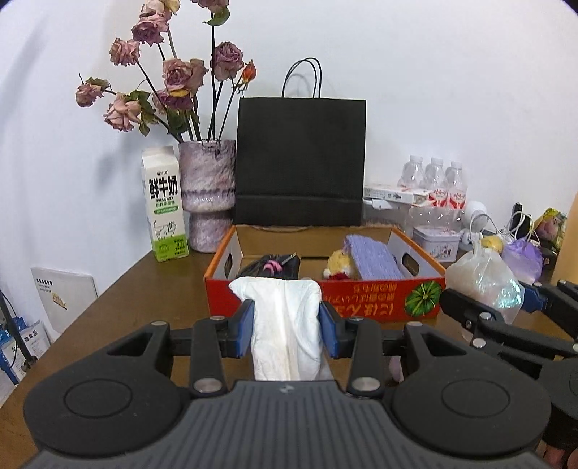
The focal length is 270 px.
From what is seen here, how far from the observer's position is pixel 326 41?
1.664 feet

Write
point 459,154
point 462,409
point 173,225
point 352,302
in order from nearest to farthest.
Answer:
point 462,409 → point 352,302 → point 173,225 → point 459,154

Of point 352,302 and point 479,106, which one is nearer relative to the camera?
point 352,302

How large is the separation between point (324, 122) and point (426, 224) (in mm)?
345

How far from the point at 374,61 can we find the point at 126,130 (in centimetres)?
56.3

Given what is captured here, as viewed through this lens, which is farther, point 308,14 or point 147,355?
point 308,14

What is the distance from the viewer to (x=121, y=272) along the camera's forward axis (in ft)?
2.393

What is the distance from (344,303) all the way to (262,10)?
0.678m

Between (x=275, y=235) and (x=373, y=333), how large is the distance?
17.59 inches

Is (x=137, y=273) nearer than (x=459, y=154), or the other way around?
(x=137, y=273)

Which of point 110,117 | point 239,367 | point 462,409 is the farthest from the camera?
point 110,117

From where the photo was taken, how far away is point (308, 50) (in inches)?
20.39

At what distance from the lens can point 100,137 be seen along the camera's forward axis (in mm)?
593

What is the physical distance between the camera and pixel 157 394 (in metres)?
0.051

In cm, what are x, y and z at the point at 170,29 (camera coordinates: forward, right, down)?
(49.2, -30.5, -55.1)

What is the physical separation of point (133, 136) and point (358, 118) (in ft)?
1.839

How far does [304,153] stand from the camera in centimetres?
50.2

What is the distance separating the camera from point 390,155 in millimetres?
596

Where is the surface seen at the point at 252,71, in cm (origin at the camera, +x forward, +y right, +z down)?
(35.6, -5.4, -26.2)

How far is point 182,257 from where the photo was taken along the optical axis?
0.543 metres

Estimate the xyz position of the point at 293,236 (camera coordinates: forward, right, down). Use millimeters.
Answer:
(529, 13, -9)

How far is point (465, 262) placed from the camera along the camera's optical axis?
144 millimetres

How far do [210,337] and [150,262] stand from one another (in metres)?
0.507
